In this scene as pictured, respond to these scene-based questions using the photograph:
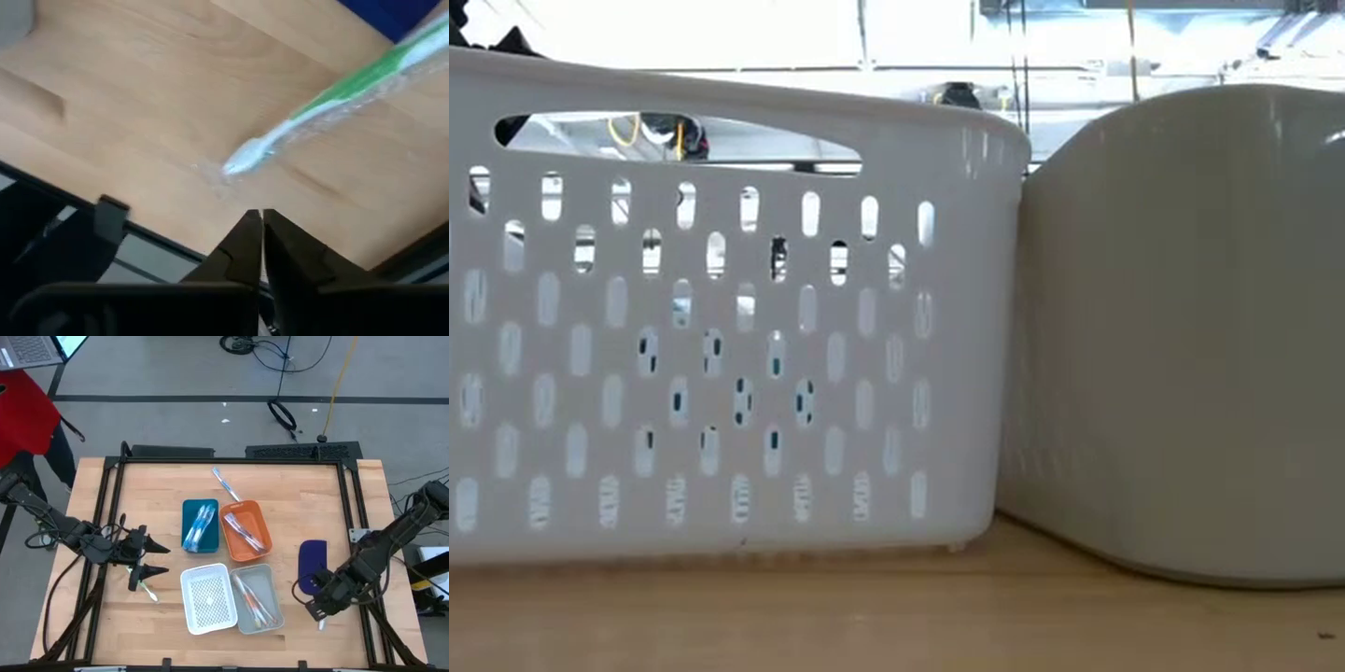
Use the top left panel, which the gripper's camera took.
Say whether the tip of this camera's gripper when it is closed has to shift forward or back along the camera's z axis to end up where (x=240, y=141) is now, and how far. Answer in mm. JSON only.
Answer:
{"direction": "forward", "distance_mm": 81}

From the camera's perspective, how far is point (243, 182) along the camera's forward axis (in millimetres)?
211

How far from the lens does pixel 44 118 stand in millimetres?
219

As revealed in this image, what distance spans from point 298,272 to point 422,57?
123mm

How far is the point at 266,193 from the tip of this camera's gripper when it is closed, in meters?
0.105

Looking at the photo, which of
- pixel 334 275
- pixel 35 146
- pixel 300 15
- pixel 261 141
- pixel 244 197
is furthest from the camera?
pixel 35 146

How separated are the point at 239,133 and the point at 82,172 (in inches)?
5.55

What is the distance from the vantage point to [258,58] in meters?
0.154

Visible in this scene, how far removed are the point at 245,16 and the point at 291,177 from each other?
10.0cm

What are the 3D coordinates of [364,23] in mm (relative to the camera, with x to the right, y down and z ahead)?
(61, -63, 132)

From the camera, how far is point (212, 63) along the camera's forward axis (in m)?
0.163

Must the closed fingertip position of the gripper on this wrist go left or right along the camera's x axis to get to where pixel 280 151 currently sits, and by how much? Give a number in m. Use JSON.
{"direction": "right", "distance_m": 0.022}

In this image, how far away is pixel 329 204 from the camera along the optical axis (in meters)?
0.204

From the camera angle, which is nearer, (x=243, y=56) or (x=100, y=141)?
(x=243, y=56)

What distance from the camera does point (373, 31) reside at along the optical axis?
13.3 cm

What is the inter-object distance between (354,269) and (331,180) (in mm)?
135

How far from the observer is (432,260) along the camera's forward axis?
19.4 cm

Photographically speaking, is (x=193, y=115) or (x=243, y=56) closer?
(x=243, y=56)

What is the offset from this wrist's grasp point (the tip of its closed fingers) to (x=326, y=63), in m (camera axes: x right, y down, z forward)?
(0.037, -0.070, 0.038)

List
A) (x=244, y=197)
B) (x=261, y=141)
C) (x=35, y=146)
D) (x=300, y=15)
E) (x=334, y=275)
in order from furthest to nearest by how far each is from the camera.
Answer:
(x=35, y=146) → (x=244, y=197) → (x=261, y=141) → (x=300, y=15) → (x=334, y=275)

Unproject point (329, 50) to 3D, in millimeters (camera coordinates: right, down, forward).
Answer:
(50, -55, 143)

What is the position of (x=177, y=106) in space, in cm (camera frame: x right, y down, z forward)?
(-2.8, -3.7, 18.5)

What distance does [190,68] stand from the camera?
0.167m

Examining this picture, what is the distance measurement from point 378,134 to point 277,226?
10.8 cm

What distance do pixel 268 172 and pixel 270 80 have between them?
0.205ft

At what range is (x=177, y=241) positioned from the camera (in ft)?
0.917

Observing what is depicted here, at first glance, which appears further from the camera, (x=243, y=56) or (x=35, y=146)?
(x=35, y=146)
